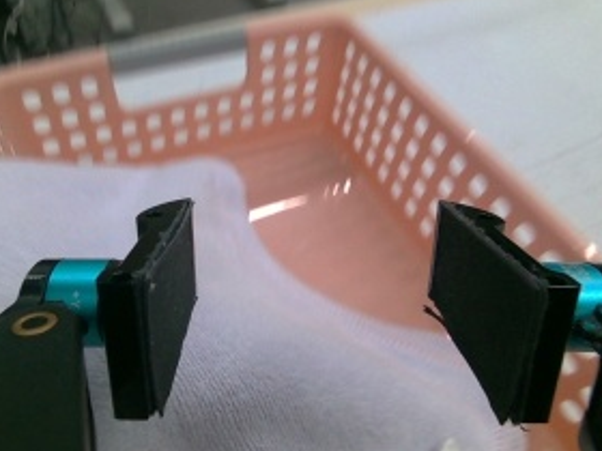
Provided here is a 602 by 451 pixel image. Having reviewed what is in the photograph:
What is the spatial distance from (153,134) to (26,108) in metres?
0.071

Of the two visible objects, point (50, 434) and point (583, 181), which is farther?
point (583, 181)

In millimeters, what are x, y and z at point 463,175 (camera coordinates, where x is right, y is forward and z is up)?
(77, 226, 24)

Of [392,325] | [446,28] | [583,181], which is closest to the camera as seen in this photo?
[392,325]

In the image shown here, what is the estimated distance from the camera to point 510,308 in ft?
0.254

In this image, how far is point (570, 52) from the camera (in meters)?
0.439

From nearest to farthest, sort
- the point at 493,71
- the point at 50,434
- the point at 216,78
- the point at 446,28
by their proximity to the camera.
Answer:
the point at 50,434 → the point at 216,78 → the point at 493,71 → the point at 446,28

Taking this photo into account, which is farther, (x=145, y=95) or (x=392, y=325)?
(x=145, y=95)

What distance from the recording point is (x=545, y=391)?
0.243ft

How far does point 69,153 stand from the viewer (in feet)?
0.852

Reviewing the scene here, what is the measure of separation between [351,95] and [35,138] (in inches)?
7.36

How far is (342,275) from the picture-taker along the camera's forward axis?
0.264m

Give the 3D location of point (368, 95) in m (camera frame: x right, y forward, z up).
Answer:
(0.040, 0.280, 0.078)

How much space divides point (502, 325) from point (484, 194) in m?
0.149

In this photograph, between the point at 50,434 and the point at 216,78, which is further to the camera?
the point at 216,78

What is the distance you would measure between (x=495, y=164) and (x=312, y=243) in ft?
0.358

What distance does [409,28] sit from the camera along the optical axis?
448mm

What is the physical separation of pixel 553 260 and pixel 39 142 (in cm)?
25.9

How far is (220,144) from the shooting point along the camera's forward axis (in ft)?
1.005

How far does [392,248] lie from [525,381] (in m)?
0.205

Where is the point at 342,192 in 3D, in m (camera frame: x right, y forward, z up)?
(0.026, 0.302, 0.022)

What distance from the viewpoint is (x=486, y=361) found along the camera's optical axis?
8.4 centimetres

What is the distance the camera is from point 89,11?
5.260ft
